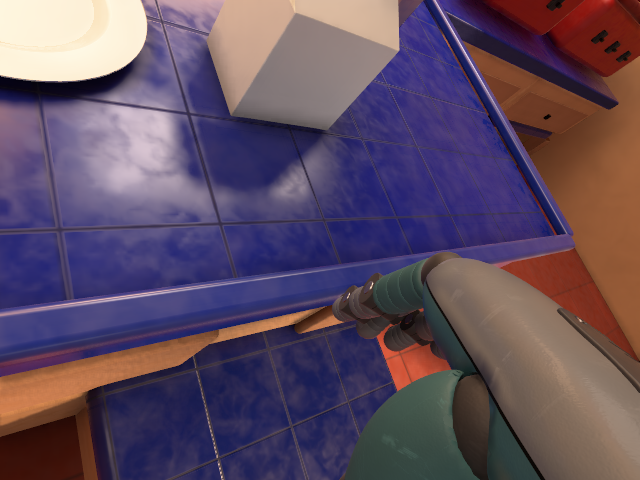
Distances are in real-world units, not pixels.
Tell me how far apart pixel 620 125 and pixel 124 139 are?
3935 millimetres

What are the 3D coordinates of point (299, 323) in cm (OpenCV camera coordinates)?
(-4.6, 18.8, 92.8)

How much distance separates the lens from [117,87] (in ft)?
1.580

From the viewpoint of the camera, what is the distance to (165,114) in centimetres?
50.4

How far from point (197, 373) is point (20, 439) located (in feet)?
1.889

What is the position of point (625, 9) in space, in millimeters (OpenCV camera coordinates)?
(1732, -1307, 2334)

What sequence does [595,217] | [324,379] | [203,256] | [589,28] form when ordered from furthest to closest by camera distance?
[595,217] > [589,28] > [324,379] > [203,256]

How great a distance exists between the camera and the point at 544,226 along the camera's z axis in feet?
3.379

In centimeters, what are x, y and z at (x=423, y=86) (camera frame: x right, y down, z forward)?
(25.0, -37.0, 99.3)

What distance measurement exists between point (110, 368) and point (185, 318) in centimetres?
28.1

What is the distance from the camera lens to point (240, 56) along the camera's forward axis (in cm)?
53.6

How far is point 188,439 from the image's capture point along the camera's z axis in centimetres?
71.4

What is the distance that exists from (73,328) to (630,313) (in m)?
4.052

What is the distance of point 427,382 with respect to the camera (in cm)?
9.7

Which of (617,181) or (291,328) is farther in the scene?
(617,181)

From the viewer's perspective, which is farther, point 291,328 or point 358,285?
point 291,328

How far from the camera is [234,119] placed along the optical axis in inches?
22.41

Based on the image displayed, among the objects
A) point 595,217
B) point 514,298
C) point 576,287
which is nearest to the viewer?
point 514,298

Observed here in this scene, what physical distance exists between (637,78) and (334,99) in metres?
3.693

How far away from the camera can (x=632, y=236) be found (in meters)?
3.269

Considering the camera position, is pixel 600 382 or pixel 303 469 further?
pixel 303 469

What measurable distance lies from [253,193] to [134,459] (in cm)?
47.8

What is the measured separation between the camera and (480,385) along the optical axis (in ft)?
0.297
